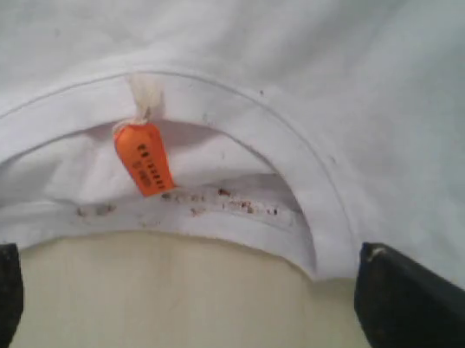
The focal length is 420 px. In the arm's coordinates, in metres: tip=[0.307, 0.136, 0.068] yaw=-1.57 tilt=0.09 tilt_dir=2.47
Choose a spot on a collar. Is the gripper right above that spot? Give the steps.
Collar: pixel (171, 102)
Spot straight below the gripper: (200, 150)
Error right in the picture ≈ -0.013 m
Error up in the picture ≈ 0.023 m
Picture right, in the arm's axes = (cos(yaw), sin(yaw)) = (cos(-1.57), sin(-1.57)) = (0.001, -1.000)
Picture up, in the arm's axes = (-sin(yaw), cos(yaw)) = (1.000, 0.001)
Move = error right × picture right + error up × picture up = -0.013 × (0.001, -1.000) + 0.023 × (1.000, 0.001) = (0.023, 0.013) m
New position = tip + move = (0.307, 0.136) + (0.023, 0.013) = (0.330, 0.149) m
Length of the move = √(0.023² + 0.013²) = 0.026 m
Lined up (within 0.02 m)? 0.026 ≥ 0.02, so no
